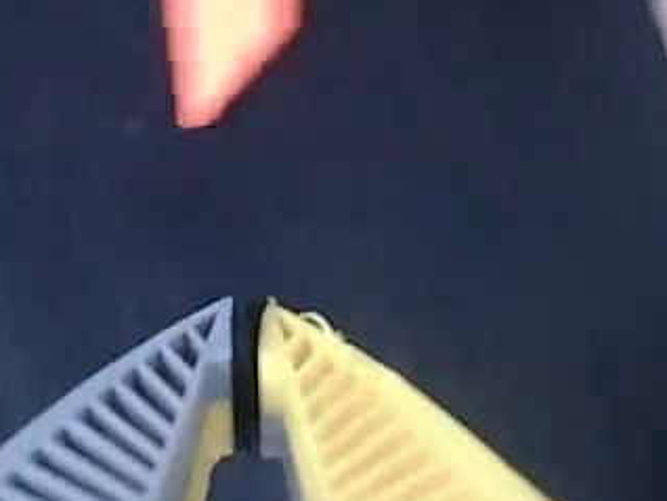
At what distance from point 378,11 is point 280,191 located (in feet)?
0.17

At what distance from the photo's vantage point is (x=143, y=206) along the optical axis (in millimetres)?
241

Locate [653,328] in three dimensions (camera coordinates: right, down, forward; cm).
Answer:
(7.9, 1.9, 24.1)

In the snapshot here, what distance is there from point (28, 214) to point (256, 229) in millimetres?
60

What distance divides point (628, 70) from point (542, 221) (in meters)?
0.04

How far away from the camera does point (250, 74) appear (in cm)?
23.1

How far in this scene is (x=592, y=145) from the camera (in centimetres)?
23.1

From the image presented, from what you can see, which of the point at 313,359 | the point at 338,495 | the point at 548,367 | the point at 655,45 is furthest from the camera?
the point at 548,367

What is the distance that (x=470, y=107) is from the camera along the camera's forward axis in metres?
0.23

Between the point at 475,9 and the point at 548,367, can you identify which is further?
the point at 548,367

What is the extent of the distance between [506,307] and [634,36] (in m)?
0.07

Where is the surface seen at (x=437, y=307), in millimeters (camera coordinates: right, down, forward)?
(26, 14, 243)

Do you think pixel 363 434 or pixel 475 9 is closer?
pixel 363 434

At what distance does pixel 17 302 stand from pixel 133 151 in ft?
0.17

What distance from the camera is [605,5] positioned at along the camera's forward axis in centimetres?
22.2

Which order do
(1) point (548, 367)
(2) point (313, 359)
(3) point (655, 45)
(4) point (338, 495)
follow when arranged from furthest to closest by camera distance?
(1) point (548, 367)
(3) point (655, 45)
(2) point (313, 359)
(4) point (338, 495)

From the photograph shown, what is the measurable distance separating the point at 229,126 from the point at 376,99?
0.122 feet

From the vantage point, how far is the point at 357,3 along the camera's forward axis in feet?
0.74

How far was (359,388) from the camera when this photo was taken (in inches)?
4.55

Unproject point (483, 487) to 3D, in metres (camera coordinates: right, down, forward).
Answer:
(0.015, 0.023, 0.097)

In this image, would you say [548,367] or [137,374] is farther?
[548,367]

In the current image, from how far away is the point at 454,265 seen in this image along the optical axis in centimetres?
24.0

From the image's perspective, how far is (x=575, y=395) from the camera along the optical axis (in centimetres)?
24.6
